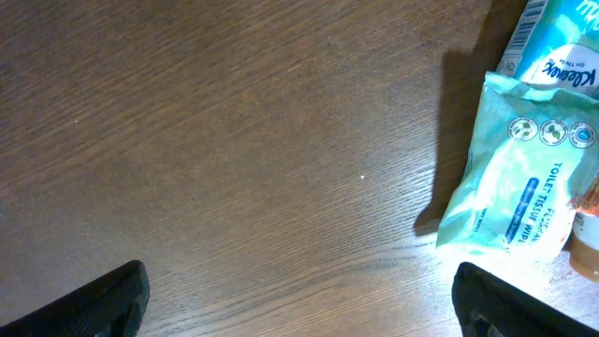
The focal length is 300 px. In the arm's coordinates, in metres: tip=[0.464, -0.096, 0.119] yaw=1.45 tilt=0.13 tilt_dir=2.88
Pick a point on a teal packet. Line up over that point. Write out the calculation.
Teal packet: at (533, 153)
Spot straight below the gripper: (294, 164)
Error right in the picture ≈ 0.134 m
Error up in the picture ≈ 0.018 m
Picture right, in the arm's axes = (cos(yaw), sin(yaw)) = (cos(1.45), sin(1.45)) = (0.121, 0.993)
Picture up, in the arm's axes = (-sin(yaw), cos(yaw)) = (-0.993, 0.121)
Move = error right * picture right + error up * picture up = 0.134 * (0.121, 0.993) + 0.018 * (-0.993, 0.121) = (-0.002, 0.135) m
Target = tip + move = (0.464, -0.096) + (-0.002, 0.135) = (0.462, 0.039) m
Length of the move = sqrt((-0.002)^2 + 0.135^2) = 0.135 m
Lined up to begin with (within 0.02 m)? 0.135 >= 0.02, so no
